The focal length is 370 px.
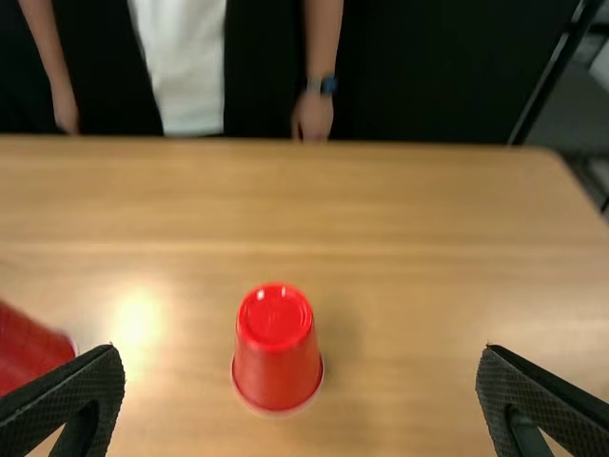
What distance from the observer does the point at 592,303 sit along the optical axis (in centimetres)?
44.7

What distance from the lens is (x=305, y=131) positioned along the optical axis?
666 mm

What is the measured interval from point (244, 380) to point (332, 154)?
404 mm

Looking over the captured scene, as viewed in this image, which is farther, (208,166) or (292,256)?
(208,166)

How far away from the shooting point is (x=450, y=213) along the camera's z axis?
21.27 inches

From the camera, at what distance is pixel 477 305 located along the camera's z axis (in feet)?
1.45

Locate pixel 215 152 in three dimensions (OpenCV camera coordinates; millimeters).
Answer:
(-139, -130, 622)

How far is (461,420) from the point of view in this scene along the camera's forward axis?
1.173 ft

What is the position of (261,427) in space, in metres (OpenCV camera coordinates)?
(-0.035, 0.188, 0.350)

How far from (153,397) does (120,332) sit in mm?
87

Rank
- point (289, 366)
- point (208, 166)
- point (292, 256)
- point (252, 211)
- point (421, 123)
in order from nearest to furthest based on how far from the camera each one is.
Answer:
point (289, 366) < point (292, 256) < point (252, 211) < point (208, 166) < point (421, 123)

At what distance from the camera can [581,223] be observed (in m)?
0.53

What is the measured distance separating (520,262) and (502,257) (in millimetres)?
23

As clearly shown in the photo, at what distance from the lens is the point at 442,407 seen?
14.38 inches

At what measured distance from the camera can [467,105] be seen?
92.8 centimetres

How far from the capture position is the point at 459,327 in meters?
0.42

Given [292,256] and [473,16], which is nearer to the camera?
[292,256]

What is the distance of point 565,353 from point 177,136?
64.3 centimetres

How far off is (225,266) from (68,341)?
0.19 metres

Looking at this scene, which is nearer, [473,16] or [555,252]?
[555,252]

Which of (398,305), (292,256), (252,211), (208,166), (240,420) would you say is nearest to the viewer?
(240,420)

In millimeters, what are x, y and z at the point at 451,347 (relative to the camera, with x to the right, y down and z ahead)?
(169, 130, 407)

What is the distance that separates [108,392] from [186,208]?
46.6 cm
